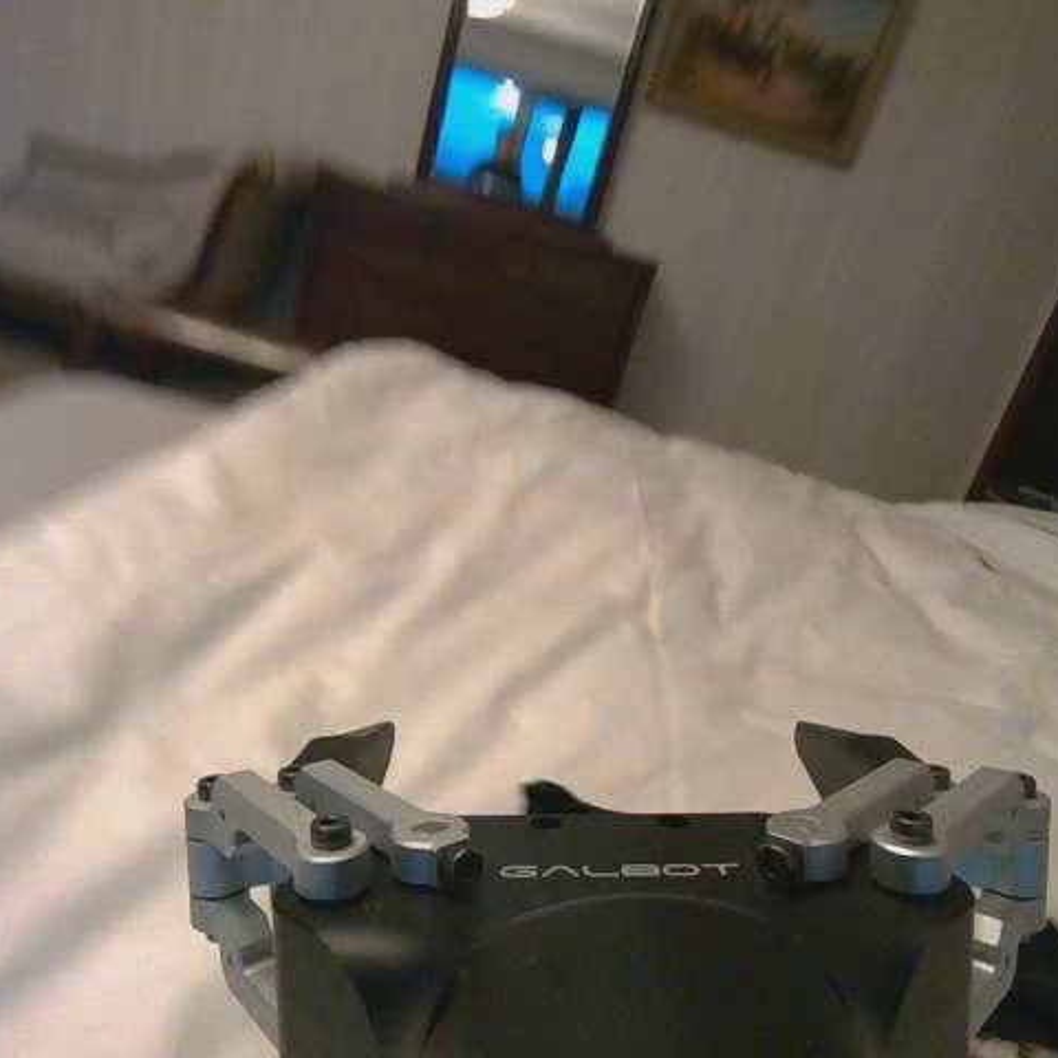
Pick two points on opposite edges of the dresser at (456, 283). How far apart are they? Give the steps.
Actual size ~ 109.6 cm
Edge pixels: (309, 255), (638, 319)
Size in the image = sqrt((638 - 309)**2 + (319 - 255)**2) = 335 px
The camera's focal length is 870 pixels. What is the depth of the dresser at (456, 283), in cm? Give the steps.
Distance = focal length * actual size / size in the image = 870 * 109.6 / 335 = 284.6 cm
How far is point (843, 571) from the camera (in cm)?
105.1
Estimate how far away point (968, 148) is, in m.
3.126
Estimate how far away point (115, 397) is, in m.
1.402
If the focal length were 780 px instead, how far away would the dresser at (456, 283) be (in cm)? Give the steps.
Distance = focal length * actual size / size in the image = 780 * 109.6 / 335 = 255.2 cm
